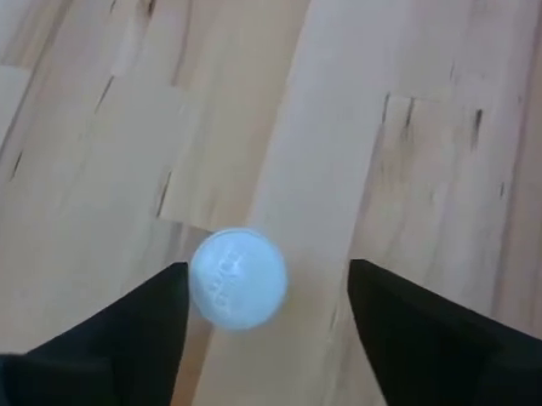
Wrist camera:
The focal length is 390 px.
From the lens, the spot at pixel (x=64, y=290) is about 16.4cm away.
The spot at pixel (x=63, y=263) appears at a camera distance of 16.7cm.
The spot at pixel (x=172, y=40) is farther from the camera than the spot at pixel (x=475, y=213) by 3.2cm.
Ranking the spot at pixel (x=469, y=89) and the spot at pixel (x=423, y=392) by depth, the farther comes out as the spot at pixel (x=469, y=89).
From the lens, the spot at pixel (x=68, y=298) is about 16.3cm away.
